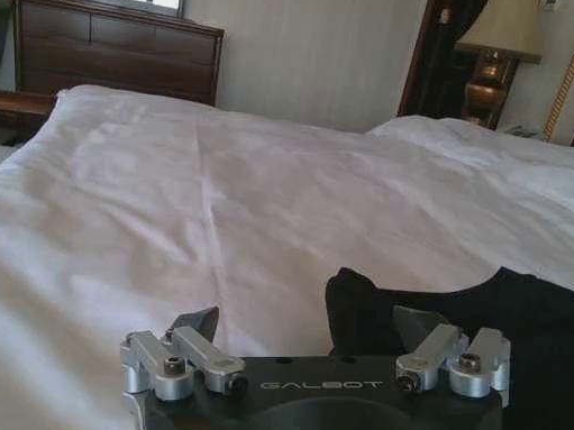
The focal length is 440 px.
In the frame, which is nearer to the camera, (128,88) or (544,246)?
(544,246)

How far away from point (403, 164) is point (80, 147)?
691 mm

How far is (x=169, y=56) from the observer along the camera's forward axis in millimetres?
2651

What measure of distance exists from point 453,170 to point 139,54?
2.128 metres

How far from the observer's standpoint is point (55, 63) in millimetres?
2515

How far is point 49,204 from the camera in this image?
1.710ft

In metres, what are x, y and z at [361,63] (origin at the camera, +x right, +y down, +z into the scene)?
(0.578, -1.183, 3.455)

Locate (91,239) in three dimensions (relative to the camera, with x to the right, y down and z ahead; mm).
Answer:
(-203, 26, 456)

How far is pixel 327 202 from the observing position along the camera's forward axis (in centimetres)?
71.4

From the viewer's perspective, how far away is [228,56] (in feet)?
10.500

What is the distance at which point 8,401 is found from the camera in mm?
256

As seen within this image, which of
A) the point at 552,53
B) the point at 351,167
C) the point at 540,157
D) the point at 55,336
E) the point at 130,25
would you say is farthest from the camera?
the point at 130,25

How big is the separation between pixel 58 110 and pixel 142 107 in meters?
0.195

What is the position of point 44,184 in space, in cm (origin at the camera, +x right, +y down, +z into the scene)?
(-32.4, -4.0, 58.5)

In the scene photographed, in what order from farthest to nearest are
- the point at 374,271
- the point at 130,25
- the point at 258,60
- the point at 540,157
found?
the point at 258,60, the point at 130,25, the point at 540,157, the point at 374,271

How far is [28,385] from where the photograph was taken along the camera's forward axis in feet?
0.886

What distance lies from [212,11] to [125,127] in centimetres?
246.7

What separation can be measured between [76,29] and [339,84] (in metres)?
1.883

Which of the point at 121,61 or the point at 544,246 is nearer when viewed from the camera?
the point at 544,246

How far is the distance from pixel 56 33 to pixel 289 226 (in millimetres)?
2508

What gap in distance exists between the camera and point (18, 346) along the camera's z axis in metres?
0.301

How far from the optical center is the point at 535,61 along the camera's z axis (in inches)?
89.03

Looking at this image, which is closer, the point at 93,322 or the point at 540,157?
the point at 93,322
